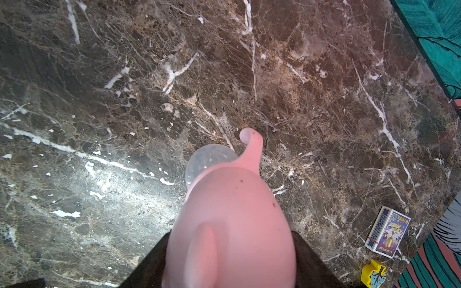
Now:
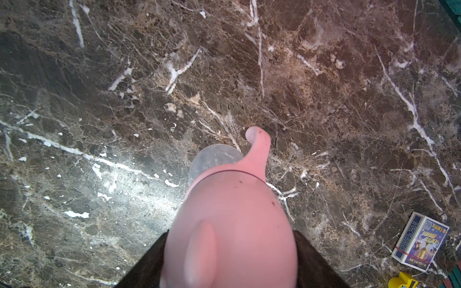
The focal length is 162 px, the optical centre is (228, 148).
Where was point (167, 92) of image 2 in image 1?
[164, 92]
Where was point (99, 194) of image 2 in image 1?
[91, 193]
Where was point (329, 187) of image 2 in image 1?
[313, 184]
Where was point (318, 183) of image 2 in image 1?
[303, 181]
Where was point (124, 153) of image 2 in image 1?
[119, 151]
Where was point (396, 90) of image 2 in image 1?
[369, 99]
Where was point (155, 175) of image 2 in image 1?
[150, 173]
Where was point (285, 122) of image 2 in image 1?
[275, 124]
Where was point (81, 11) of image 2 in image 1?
[78, 8]
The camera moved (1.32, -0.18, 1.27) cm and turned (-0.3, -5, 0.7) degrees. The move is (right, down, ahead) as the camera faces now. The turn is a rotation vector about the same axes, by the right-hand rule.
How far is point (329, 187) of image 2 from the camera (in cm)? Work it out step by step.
Same point in image 1: (313, 184)
Lens distortion: small
Without the rotation = (313, 184) rotated by (0.3, 5, -0.7) degrees = (332, 184)
Parallax in x = 332 - 329 = 3 px, too small to triangulate
Depth by eye ~ 26.8 cm
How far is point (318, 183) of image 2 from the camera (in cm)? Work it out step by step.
Same point in image 1: (303, 181)
Lens distortion: small
Without the rotation = (303, 181) rotated by (0.3, 5, -0.7) degrees = (321, 181)
Parallax in x = 321 - 318 = 3 px, too small to triangulate
Depth by eye ~ 26.5 cm
